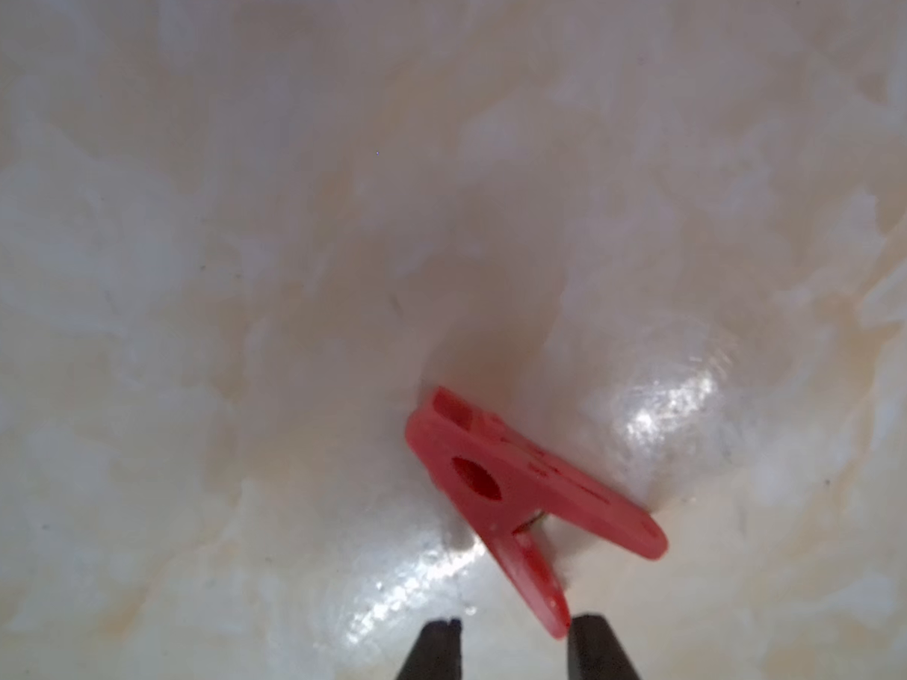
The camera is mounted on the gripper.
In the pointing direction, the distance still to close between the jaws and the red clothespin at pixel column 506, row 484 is 0.5in.
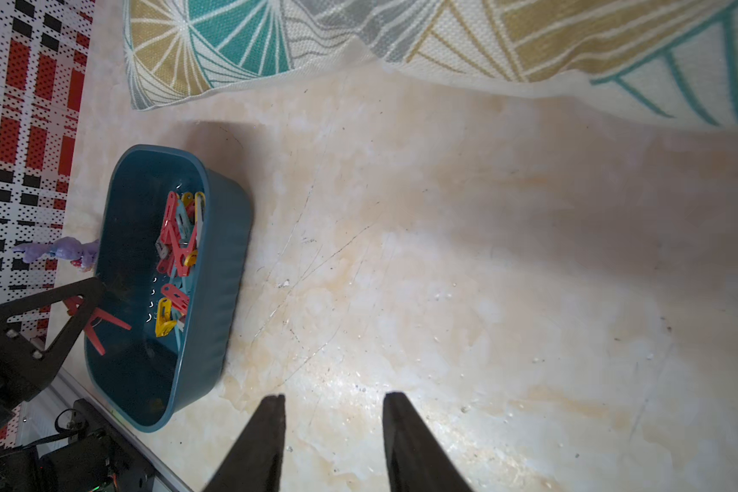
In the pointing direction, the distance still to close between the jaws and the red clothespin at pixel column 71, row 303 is 5.4in.
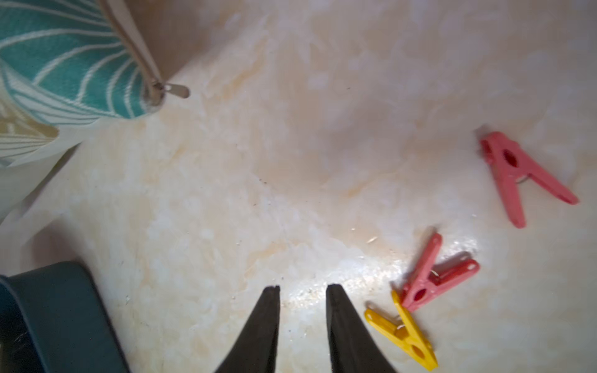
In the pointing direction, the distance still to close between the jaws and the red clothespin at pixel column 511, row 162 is 2.4in.
